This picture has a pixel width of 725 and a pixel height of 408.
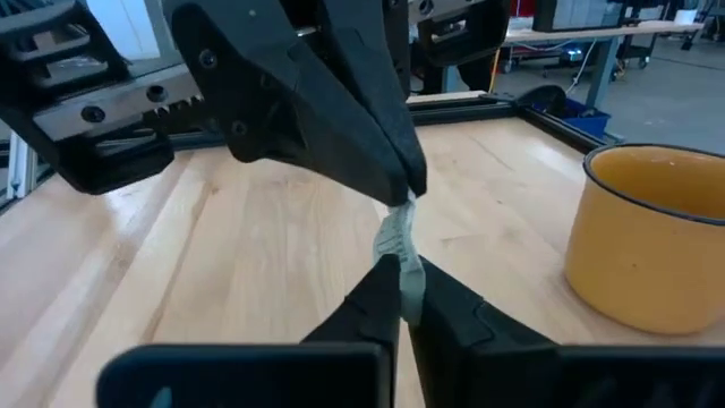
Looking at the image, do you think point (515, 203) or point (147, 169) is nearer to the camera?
point (147, 169)

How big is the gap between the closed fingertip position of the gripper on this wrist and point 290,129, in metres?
0.058

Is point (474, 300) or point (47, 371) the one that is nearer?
point (474, 300)

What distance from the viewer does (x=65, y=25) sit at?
0.111m

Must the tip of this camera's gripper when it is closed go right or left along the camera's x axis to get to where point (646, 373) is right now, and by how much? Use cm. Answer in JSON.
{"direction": "right", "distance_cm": 1.7}

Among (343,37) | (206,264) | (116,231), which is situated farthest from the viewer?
(116,231)

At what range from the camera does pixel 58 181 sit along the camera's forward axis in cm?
47.3

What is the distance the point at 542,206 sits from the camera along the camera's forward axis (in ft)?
1.255

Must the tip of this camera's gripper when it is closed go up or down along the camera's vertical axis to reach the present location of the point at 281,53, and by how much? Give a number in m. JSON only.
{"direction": "up", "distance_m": 0.058}

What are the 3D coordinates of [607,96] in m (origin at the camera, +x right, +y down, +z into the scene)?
(2.273, -1.012, 3.391)

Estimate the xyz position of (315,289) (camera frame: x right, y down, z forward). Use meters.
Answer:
(-0.039, 0.067, 0.291)

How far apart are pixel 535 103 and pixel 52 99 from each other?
66.1cm

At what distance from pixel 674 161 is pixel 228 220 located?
0.391m

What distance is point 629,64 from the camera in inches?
161.51

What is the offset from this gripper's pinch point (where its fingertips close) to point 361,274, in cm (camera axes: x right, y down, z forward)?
(-1.2, 3.9, 19.4)

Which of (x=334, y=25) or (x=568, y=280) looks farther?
(x=568, y=280)

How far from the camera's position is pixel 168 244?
0.350 m

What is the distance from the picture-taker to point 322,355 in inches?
1.36

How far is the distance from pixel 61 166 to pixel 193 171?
0.387 meters

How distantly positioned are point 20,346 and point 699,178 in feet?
1.615

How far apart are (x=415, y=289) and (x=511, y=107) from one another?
62.0 cm

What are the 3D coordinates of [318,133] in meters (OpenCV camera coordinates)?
(-0.012, -0.020, 0.101)

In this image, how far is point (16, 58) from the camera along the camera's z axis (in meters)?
0.108

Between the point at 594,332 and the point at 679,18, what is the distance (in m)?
3.106

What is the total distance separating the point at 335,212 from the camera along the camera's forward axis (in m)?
0.387

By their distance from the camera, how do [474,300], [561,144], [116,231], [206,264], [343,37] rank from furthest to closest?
[561,144]
[116,231]
[206,264]
[343,37]
[474,300]

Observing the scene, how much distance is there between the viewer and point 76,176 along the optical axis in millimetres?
125
